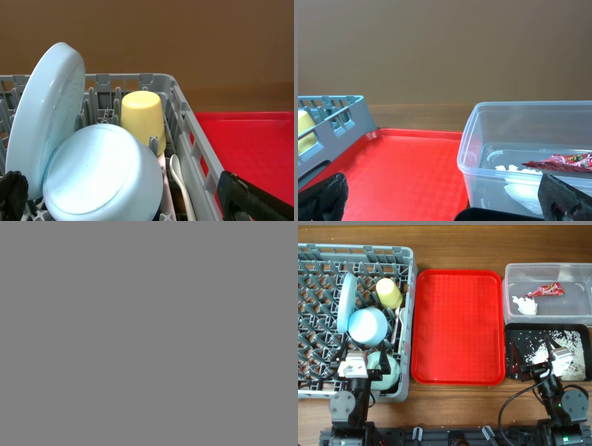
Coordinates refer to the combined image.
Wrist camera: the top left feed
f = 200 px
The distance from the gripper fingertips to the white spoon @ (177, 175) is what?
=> 20.2 cm
